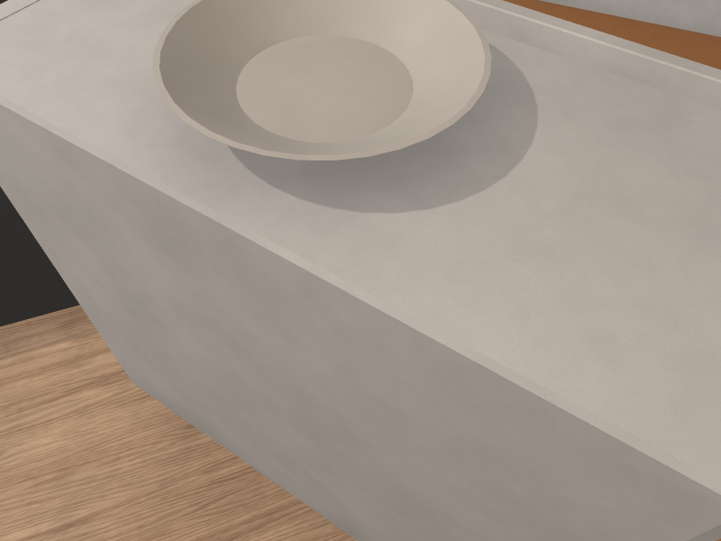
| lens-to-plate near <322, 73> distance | 11 inches. |
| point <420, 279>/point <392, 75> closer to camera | Point <420, 279>. |
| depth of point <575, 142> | 10 inches. |
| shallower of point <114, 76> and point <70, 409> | Point <114, 76>. |
